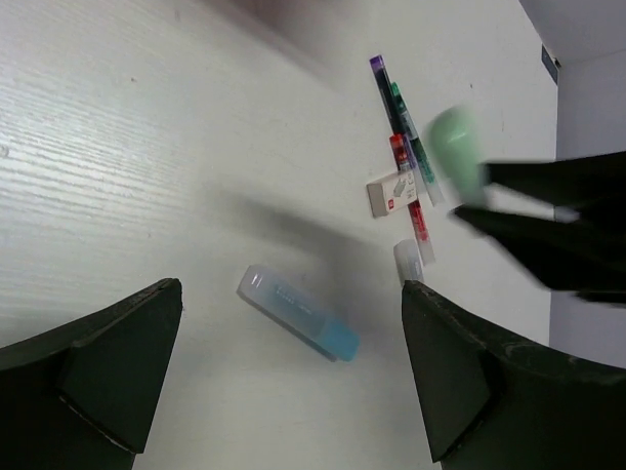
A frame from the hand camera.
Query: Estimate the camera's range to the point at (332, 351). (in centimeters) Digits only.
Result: 31.0
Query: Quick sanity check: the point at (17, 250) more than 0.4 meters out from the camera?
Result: No.
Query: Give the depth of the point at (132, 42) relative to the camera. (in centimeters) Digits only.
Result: 22.0
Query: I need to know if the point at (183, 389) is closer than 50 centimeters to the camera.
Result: Yes.
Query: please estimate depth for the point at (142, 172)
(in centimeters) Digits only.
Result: 22.2
